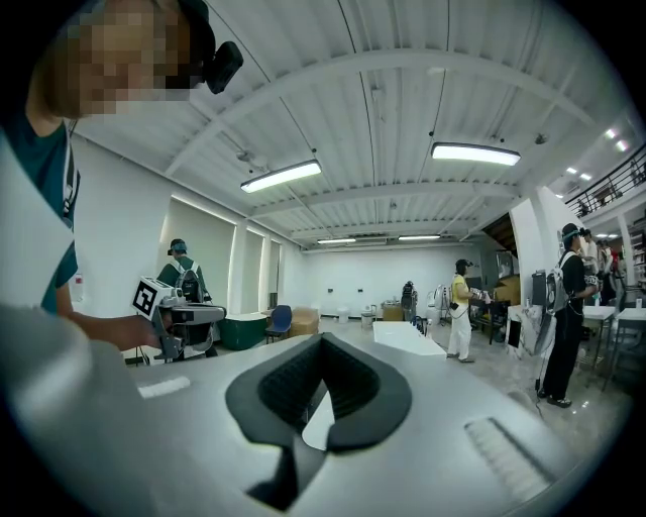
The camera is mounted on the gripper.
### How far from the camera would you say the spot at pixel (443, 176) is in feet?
6.2ft.

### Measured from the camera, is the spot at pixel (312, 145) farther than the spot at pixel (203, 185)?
No.

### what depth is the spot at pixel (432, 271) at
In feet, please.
14.5ft.

